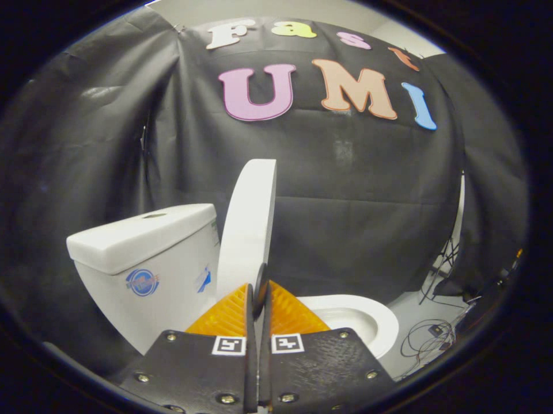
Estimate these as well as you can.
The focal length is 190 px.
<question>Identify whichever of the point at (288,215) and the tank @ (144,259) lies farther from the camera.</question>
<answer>point at (288,215)</answer>
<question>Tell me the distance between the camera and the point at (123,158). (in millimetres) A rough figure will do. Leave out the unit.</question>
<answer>446</answer>
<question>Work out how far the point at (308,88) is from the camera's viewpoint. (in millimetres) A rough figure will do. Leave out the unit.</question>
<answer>603</answer>
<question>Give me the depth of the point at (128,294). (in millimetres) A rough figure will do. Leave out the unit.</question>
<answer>135</answer>
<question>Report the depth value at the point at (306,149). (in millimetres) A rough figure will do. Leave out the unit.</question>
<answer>663</answer>
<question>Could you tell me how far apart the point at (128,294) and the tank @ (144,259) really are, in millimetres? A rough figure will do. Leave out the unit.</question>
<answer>56</answer>
